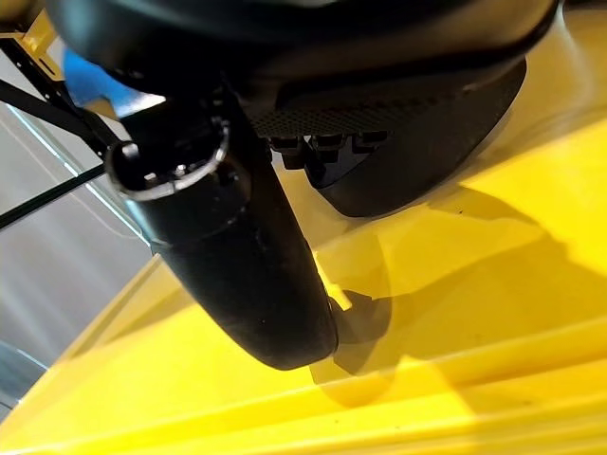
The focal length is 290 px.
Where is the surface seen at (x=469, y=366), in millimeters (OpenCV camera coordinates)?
(46, 36, 79)

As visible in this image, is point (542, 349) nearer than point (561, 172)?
Yes

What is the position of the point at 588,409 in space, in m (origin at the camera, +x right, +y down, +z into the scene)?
(0.062, 0.038, 0.061)

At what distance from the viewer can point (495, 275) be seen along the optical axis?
0.095 m

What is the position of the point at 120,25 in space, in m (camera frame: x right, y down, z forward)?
(-0.026, -0.030, 0.040)

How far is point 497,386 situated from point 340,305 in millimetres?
61

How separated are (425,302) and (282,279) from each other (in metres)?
0.063

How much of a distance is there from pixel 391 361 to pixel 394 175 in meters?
0.096

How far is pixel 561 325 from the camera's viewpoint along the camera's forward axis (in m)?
0.073

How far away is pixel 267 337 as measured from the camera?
0.069 meters

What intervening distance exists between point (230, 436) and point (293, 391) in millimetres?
35

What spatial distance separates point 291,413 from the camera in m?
0.101

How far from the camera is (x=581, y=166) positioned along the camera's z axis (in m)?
0.116

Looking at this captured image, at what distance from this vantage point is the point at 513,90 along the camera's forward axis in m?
0.158

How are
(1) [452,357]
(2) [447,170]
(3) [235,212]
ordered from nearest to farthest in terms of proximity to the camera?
(3) [235,212]
(1) [452,357]
(2) [447,170]

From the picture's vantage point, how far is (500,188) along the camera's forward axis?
130mm

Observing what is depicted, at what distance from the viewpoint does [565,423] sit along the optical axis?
6.2 cm

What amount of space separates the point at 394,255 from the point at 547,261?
5.4 centimetres

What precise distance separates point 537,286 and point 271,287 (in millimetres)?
79

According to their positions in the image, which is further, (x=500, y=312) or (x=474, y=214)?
(x=474, y=214)

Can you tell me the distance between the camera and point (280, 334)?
0.226ft

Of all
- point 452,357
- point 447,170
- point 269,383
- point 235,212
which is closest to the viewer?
point 235,212
